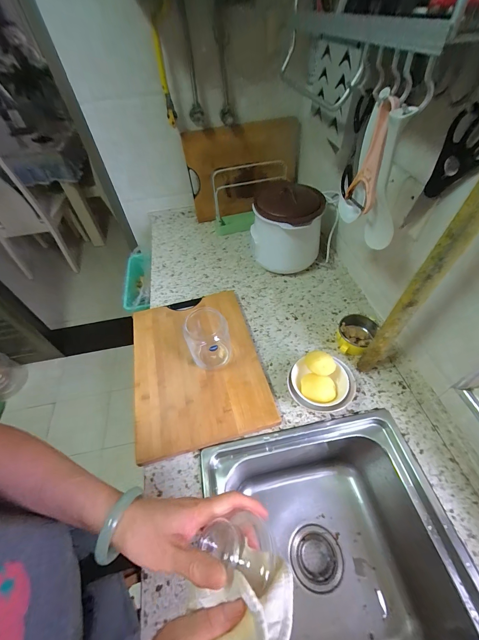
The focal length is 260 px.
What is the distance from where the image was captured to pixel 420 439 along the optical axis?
0.52 meters

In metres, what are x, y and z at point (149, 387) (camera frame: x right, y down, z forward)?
(-0.202, 0.153, 0.594)

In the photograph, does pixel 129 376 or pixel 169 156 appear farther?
pixel 129 376

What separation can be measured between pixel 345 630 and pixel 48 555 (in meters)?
0.59

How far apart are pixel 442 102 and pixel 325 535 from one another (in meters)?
0.84

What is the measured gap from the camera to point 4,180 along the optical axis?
1.50 m

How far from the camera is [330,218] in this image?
0.82 m

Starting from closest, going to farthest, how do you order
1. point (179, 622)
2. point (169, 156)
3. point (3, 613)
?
point (3, 613) → point (179, 622) → point (169, 156)

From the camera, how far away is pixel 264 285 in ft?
2.66

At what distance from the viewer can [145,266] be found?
1.01m

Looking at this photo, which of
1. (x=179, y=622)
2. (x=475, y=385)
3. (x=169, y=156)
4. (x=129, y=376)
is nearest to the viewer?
(x=179, y=622)

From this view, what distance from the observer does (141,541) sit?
0.24 metres

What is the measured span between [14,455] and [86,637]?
0.21 metres

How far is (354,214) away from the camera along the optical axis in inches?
18.60

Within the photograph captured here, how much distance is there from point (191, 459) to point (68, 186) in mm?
2079

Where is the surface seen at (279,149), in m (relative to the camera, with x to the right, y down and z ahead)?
(0.144, -0.613, 0.956)

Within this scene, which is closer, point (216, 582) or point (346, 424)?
point (216, 582)

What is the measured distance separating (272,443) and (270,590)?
0.31m

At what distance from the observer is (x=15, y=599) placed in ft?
0.65

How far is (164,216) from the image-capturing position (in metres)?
1.04

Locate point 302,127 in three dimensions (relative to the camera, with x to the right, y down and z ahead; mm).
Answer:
(217, -668, 923)

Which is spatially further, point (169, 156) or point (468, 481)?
point (169, 156)

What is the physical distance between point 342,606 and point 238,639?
49.2 cm
